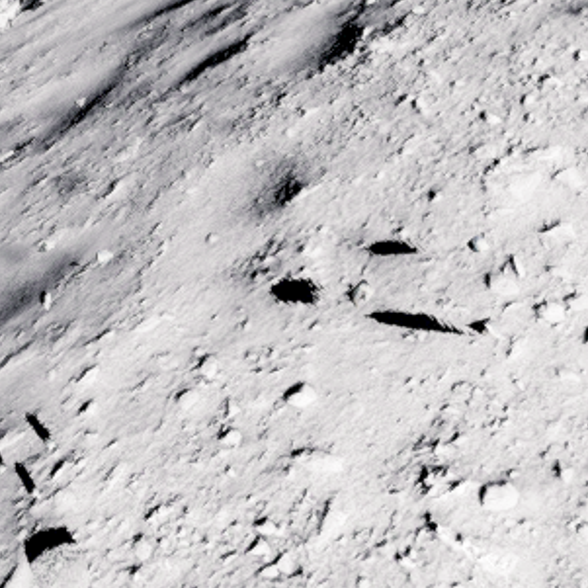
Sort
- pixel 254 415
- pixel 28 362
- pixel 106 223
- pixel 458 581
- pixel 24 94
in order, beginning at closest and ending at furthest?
pixel 458 581 → pixel 254 415 → pixel 28 362 → pixel 106 223 → pixel 24 94

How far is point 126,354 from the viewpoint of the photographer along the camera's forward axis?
2016 millimetres

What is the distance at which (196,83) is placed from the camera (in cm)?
384

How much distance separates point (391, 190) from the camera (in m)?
2.23

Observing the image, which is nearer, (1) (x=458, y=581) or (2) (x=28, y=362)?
(1) (x=458, y=581)

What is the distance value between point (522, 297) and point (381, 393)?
0.49 meters

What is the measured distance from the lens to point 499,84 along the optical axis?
246 centimetres

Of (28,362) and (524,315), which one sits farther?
(28,362)

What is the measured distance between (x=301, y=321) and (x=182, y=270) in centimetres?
55

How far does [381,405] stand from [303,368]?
24cm

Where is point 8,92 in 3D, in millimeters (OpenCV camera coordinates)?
(-2637, -1849, 5243)

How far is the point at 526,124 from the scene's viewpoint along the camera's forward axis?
227 cm

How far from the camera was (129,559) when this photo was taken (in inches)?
59.3

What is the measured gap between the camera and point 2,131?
4661mm

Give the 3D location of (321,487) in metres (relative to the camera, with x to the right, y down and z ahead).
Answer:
(0.05, 0.43, 1.55)

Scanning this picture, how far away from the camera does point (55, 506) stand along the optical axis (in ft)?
5.43

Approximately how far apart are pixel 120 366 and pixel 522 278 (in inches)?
47.9

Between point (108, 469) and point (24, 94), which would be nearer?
point (108, 469)

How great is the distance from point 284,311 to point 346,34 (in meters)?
2.14

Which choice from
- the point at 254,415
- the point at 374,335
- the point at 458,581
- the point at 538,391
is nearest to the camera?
the point at 458,581

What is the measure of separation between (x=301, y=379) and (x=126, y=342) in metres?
0.64

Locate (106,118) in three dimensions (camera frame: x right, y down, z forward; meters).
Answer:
(-1.30, -1.22, 4.07)

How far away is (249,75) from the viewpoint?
3.55m
